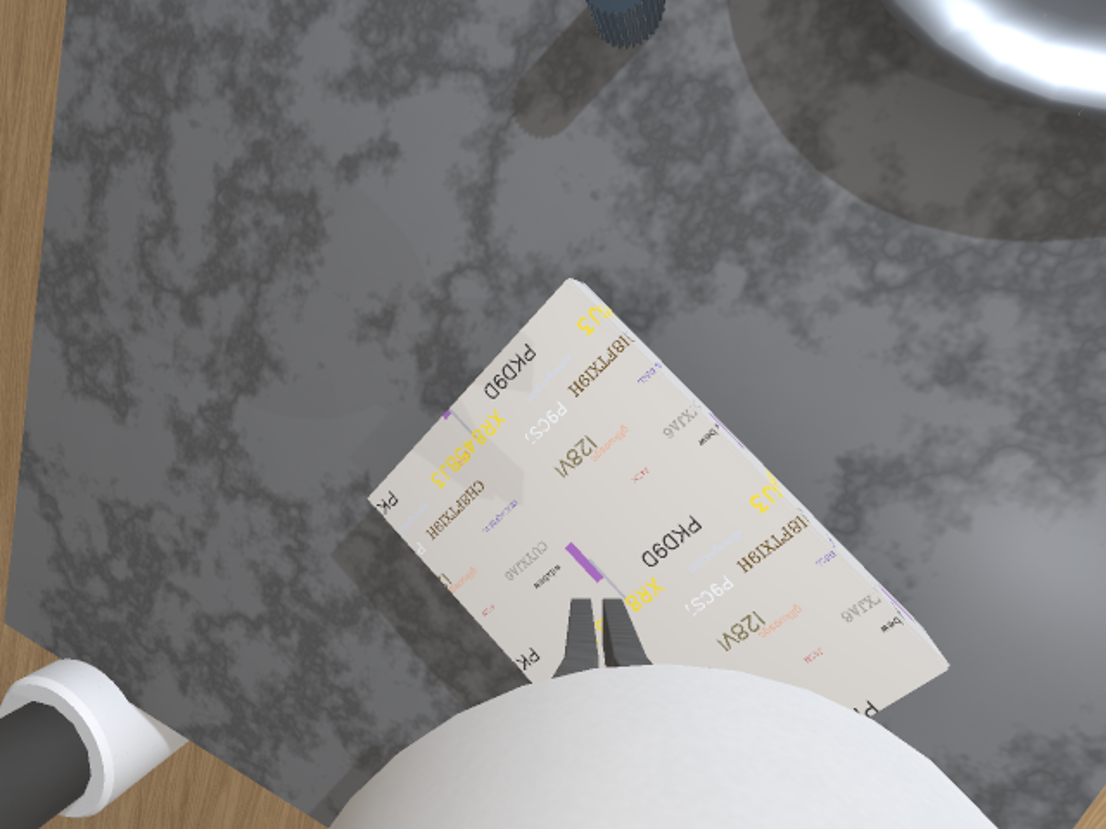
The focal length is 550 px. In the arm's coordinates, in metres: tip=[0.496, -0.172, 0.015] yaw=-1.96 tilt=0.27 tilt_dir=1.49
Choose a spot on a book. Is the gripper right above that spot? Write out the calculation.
Book: at (638, 522)
Going straight down, the gripper lands at: (624, 548)
Offset right in the image ≈ 0.005 m
Offset up in the image ≈ 0.010 m
Image right, in the arm's axes = (cos(yaw), sin(yaw)) = (cos(-1.96), sin(-1.96)) = (-0.379, -0.925)
Image up, in the arm's axes = (-sin(yaw), cos(yaw)) = (0.925, -0.379)
Move = offset right * image right + offset up * image up = 0.005 * (-0.379, -0.925) + 0.010 * (0.925, -0.379) = (0.007, -0.008) m
New position = tip + move = (0.496, -0.172) + (0.007, -0.008) = (0.503, -0.180) m
Length of the move = sqrt(0.007^2 + (-0.008)^2) = 0.011 m
Lined up (within 0.02 m)? 0.011 < 0.02, so yes
